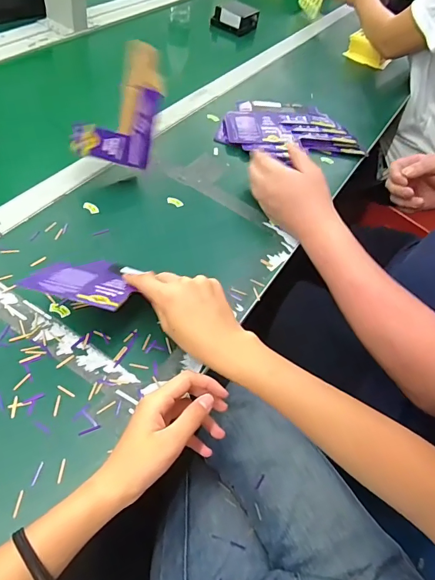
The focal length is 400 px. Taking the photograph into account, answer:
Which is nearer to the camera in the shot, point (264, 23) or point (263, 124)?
point (263, 124)

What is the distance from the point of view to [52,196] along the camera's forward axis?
0.540 meters

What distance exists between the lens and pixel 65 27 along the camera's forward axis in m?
0.814

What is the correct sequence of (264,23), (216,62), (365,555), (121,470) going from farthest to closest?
(264,23)
(216,62)
(365,555)
(121,470)

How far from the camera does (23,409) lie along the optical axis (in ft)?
1.229

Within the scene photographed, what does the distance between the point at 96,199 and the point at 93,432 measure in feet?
1.047

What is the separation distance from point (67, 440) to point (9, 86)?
92.1 cm

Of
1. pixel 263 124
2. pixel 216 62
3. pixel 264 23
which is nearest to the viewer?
pixel 263 124

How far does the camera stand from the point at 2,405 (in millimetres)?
372

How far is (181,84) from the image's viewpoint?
120.9 centimetres

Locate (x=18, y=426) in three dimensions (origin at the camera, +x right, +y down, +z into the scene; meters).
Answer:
(-0.181, 0.124, 0.365)

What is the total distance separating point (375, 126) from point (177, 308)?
617 mm

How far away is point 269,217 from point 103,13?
703 mm

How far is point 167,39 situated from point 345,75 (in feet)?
1.616

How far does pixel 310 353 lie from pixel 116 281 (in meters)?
0.339

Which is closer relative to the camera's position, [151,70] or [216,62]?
[151,70]

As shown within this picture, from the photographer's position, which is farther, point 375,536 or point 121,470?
point 375,536

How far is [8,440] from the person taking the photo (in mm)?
357

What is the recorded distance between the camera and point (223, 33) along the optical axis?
0.980 metres

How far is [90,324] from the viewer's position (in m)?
0.439

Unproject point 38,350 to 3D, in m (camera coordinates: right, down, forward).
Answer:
(-0.183, 0.062, 0.410)

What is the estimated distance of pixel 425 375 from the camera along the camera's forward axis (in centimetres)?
42.0

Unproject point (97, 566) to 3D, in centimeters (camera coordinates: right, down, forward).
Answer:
(-28.0, 64.8, 94.2)
